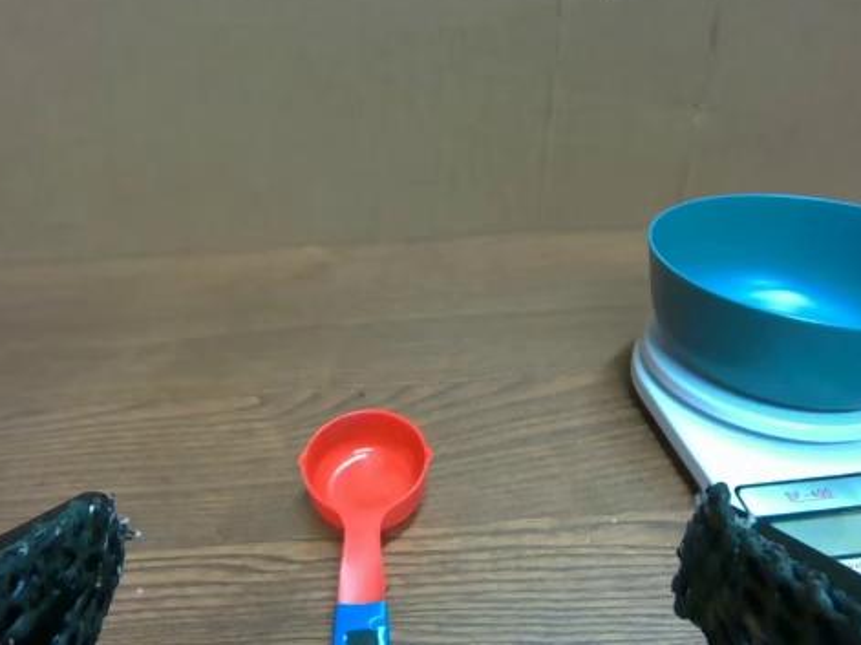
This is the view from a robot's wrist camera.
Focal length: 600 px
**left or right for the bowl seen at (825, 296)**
right

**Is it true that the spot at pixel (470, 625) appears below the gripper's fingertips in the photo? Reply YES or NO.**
YES

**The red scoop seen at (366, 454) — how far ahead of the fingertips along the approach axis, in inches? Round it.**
7 in

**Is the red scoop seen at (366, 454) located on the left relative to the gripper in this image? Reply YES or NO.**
YES

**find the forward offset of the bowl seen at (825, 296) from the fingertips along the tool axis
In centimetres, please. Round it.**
28 cm

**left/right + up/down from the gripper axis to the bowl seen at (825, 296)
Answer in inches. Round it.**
right 11 in and down 3 in

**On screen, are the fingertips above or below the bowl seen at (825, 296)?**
below

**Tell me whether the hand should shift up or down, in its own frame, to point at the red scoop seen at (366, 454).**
down

